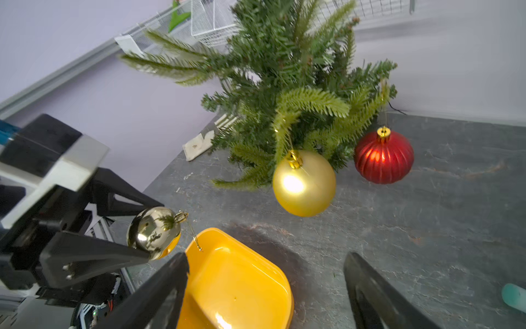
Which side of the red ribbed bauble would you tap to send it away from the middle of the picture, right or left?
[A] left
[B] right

[A] left

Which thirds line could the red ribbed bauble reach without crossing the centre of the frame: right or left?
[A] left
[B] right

[B] right

